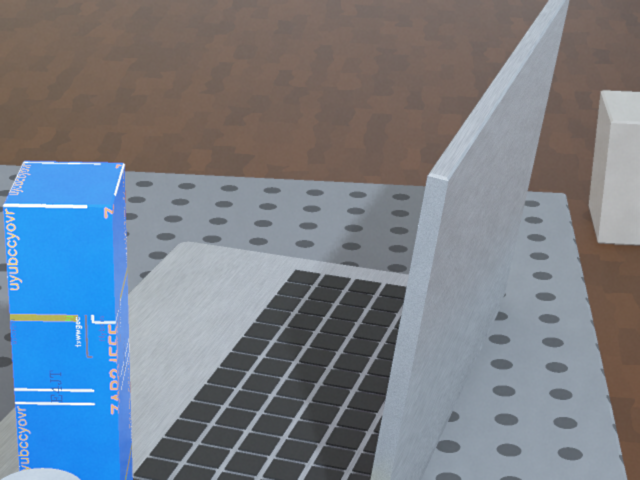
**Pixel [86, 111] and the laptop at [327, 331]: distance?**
About 2996 millimeters.

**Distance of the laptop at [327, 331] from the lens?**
About 843 millimeters.

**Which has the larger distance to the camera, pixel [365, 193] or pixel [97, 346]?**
Pixel [365, 193].

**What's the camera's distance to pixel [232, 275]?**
About 910 millimeters.

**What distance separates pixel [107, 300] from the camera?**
About 566 millimeters.

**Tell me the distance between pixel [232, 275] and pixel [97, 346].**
About 338 millimeters.

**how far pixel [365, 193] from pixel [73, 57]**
About 3222 millimeters.

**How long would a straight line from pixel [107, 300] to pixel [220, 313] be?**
About 298 millimeters.

